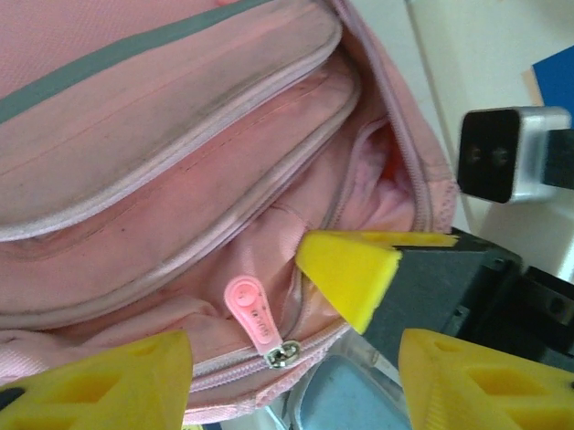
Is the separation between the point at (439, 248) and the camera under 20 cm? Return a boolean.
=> True
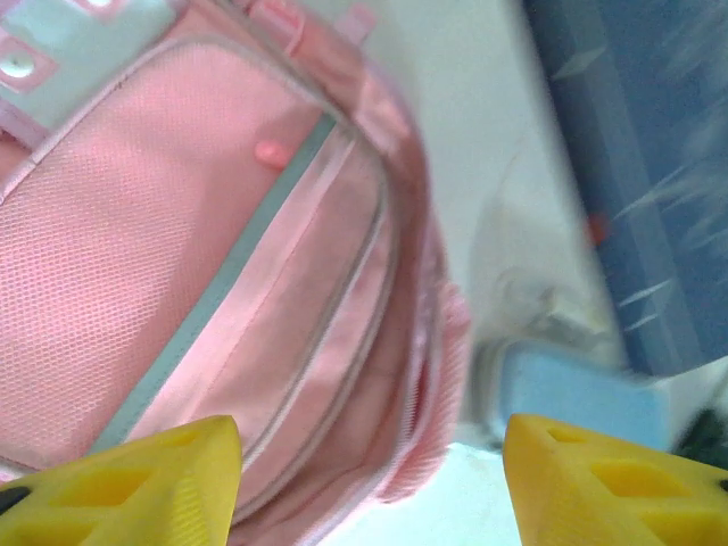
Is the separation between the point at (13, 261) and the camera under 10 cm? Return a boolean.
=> False
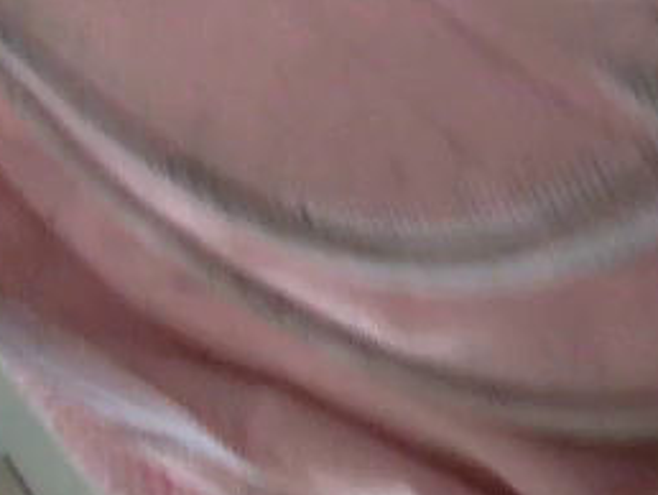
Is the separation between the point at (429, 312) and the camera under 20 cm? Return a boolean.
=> True
